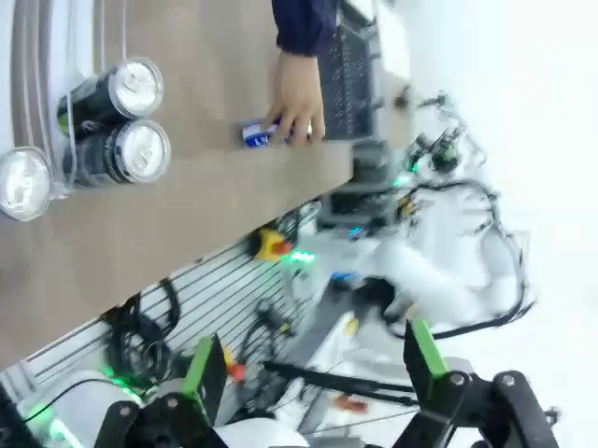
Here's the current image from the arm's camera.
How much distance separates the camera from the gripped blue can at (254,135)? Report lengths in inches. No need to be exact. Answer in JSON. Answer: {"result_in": 24}
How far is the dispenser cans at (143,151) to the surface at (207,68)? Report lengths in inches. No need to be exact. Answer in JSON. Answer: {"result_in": 13}
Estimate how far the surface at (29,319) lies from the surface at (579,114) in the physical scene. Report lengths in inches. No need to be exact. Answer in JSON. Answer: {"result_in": 190}
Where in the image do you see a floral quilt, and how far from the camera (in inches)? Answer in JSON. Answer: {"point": null, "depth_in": null}
